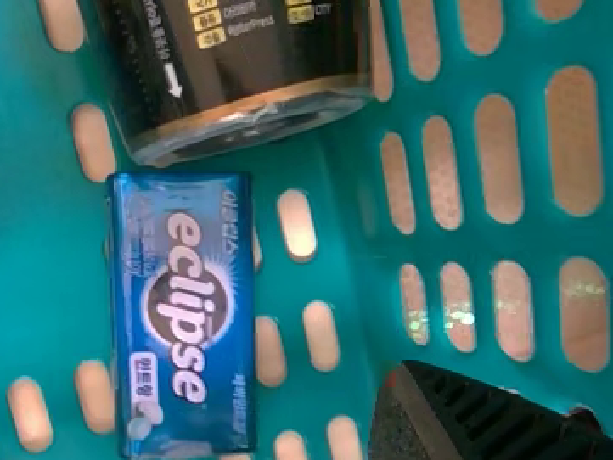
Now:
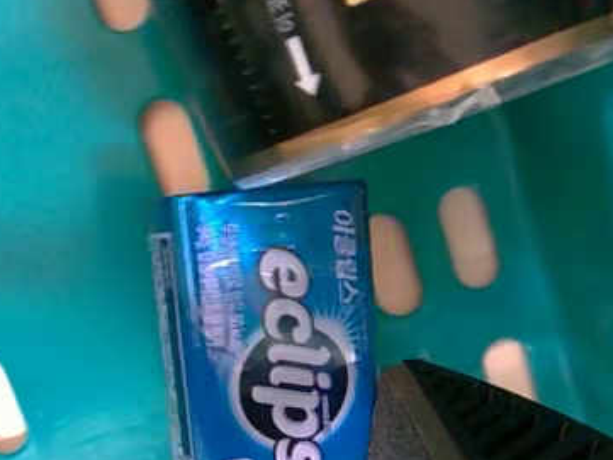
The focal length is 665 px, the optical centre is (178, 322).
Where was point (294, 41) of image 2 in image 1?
[169, 65]
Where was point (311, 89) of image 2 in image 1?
[177, 94]
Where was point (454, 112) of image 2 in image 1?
[254, 117]
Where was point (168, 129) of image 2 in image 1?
[90, 124]
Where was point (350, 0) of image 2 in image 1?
[201, 45]
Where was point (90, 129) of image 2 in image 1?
[33, 117]
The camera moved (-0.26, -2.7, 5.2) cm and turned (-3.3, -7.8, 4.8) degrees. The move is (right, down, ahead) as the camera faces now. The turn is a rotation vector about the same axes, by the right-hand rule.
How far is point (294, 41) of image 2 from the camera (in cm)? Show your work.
Match in image 1: (169, 65)
Lens distortion: small
Corrected for the turn = (169, 65) rotated by (3.3, 7.8, -4.8) degrees = (237, 16)
Disparity in x = 237 − 294 = -57 px
Pixels from centre = 237 − 178 = 59 px
Depth = (focal length × move right − pixels from centre × move ahead) / disparity = (665 × (-0.26) − 59 × 5.2) / (-57) = (-172.9 − 306.8) / (-57) = -479.7 / (-57) = 8.4 cm
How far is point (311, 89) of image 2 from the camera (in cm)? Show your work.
Match in image 1: (177, 94)
Lens distortion: small
Corrected for the turn = (177, 94) rotated by (3.3, 7.8, -4.8) degrees = (248, 46)
Disparity in x = 248 − 311 = -63 px
Pixels from centre = 248 − 178 = 70 px
Depth = (focal length × move right − pixels from centre × move ahead) / disparity = (665 × (-0.26) − 70 × 5.2) / (-63) = (-172.9 − 364) / (-63) = -536.9 / (-63) = 8.5 cm
